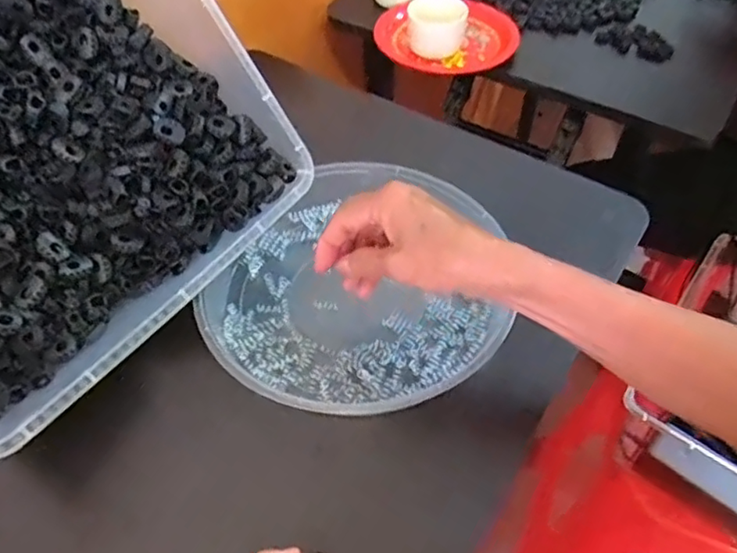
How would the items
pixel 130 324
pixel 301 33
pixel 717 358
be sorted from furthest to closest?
pixel 301 33 → pixel 130 324 → pixel 717 358

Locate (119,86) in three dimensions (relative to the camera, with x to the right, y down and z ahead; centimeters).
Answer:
(-18.2, -14.0, 44.5)

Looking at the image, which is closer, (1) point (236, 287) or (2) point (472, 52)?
(1) point (236, 287)

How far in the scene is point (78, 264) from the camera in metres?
0.41

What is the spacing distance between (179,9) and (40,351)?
269mm

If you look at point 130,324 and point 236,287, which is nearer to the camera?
point 130,324

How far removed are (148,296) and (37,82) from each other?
16.5 centimetres

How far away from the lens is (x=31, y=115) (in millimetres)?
411

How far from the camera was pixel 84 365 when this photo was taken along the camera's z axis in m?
0.38

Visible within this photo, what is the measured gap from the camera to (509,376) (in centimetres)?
50.5

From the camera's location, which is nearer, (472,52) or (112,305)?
(112,305)

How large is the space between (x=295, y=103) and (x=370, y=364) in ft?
1.19

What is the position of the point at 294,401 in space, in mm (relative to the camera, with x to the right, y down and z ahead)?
(-47, 79, 384)

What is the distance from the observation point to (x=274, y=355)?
0.44 meters

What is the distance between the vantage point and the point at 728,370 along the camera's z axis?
0.34m

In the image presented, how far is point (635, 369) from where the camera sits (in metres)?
0.36

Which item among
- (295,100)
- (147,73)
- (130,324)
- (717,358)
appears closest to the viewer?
(717,358)

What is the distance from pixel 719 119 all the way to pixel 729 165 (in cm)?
9.1

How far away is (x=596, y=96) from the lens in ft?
2.63

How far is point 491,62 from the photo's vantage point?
69.5 cm

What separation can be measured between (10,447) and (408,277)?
243mm

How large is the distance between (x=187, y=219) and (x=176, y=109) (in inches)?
3.31

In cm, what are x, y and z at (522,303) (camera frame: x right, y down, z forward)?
(9.4, 1.7, 36.8)
